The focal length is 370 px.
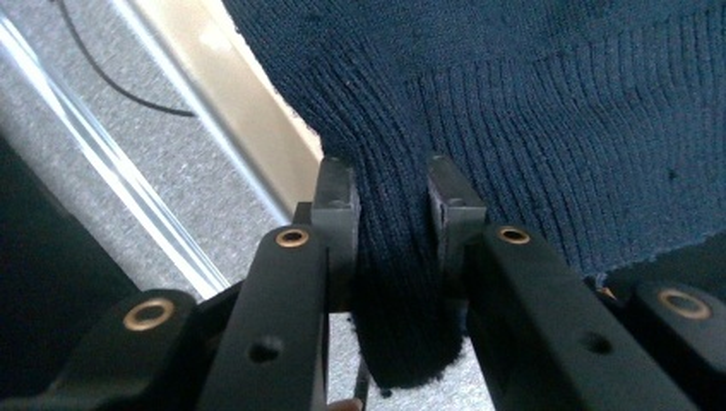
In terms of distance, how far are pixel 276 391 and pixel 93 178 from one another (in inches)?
45.61

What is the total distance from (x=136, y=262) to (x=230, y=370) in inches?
45.36

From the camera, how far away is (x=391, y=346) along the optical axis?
0.334 feet

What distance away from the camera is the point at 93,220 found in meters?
0.997

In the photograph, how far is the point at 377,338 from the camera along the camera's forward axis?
0.334 feet

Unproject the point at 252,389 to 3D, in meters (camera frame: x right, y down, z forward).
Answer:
(-0.014, 0.024, 0.047)

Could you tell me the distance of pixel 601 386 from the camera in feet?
0.153

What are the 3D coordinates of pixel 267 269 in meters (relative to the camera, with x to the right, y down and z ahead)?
(-0.018, 0.012, 0.071)

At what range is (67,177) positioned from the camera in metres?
0.973

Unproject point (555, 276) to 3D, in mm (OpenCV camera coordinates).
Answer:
(35, 13, 66)

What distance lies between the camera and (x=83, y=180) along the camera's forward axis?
972 mm

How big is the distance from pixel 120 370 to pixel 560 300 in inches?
2.63

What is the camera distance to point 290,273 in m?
0.070

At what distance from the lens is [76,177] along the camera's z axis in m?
0.971

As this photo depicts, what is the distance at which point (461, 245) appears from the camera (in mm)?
86

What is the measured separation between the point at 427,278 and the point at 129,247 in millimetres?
1125

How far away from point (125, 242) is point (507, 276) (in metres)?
1.158

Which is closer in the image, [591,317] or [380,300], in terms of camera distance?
[591,317]

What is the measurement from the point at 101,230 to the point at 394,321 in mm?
1152

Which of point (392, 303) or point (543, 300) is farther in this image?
point (392, 303)

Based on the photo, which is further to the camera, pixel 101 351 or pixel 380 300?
pixel 380 300
